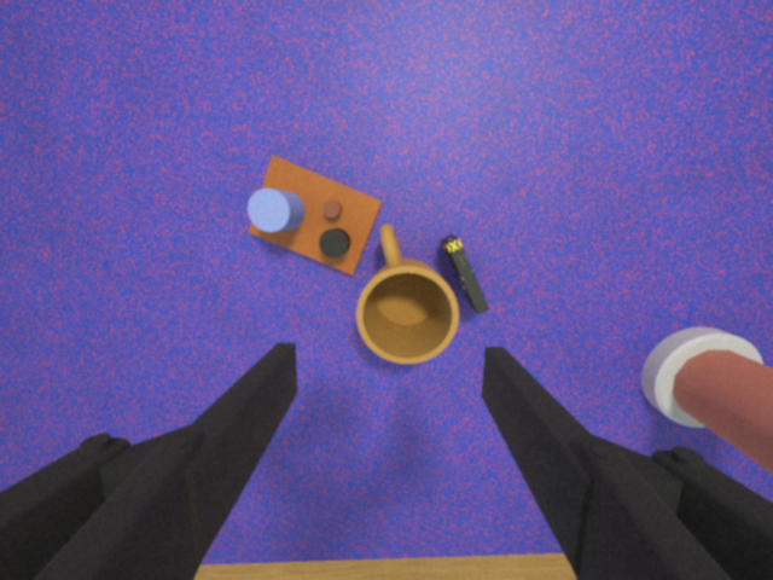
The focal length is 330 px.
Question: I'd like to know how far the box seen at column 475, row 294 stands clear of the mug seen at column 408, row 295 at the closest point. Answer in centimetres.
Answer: 1.3

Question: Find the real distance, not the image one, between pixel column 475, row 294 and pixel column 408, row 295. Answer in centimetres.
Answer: 6.0

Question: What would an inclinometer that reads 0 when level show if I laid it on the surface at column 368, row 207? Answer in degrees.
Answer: 0

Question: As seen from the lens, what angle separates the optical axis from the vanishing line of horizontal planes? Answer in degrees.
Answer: 77

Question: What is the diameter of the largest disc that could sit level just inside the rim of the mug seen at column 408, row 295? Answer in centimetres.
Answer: 6.3

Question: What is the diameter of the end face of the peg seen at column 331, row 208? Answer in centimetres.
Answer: 1.4

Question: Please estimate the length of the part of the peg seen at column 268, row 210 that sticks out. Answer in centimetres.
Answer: 4.0

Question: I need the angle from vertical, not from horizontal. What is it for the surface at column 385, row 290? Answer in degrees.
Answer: 90

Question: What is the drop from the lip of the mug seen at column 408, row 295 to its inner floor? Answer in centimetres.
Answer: 6.3

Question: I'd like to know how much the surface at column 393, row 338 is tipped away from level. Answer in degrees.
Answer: 87

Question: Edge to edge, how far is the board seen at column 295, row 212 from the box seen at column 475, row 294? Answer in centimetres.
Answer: 5.9

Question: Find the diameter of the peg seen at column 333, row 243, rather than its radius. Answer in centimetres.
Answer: 2.4

